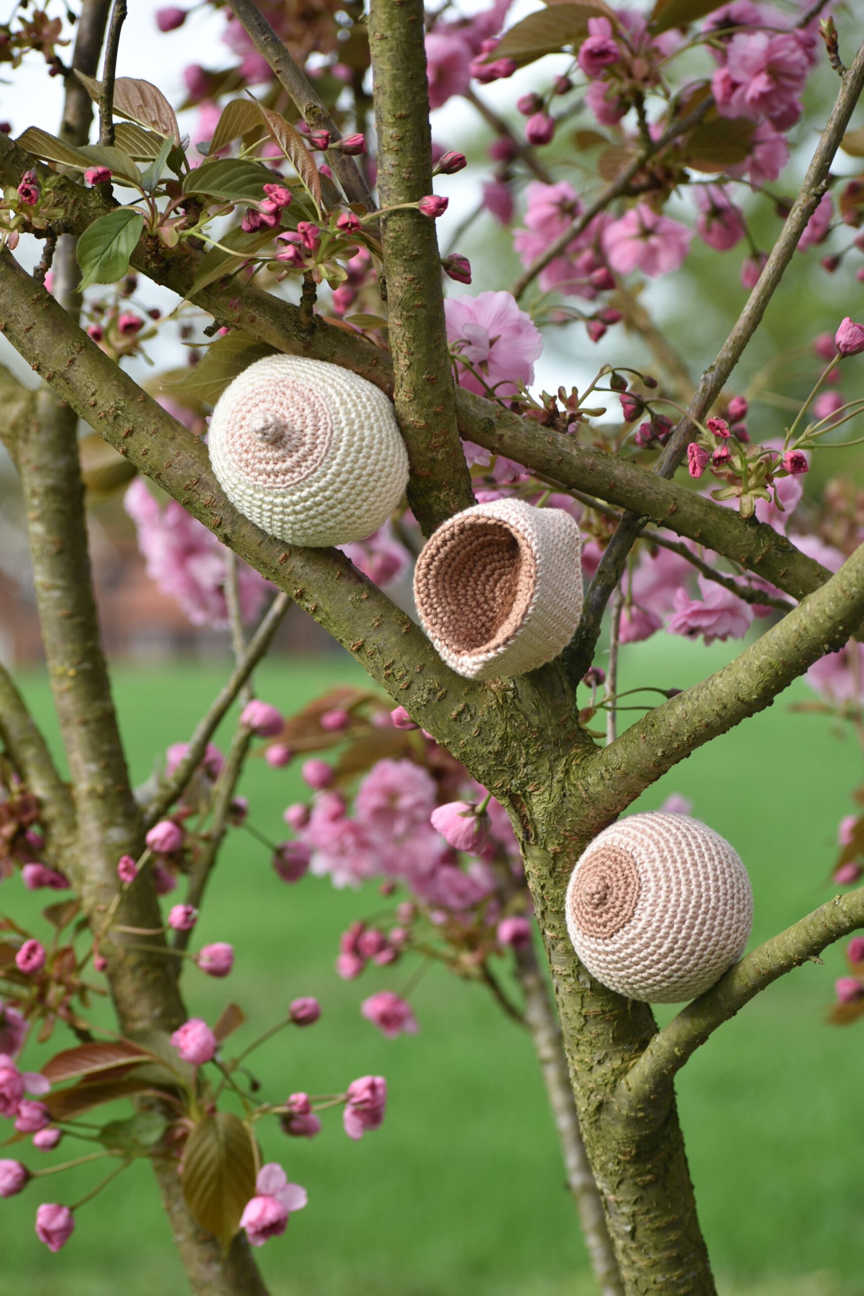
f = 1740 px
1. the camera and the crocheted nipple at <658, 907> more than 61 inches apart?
nope
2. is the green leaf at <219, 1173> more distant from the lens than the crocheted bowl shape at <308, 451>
yep
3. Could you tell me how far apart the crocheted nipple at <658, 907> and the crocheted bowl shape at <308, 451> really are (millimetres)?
256
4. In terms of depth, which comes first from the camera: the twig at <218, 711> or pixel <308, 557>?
pixel <308, 557>
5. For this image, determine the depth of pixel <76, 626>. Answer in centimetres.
109.8
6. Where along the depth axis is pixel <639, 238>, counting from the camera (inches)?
49.7
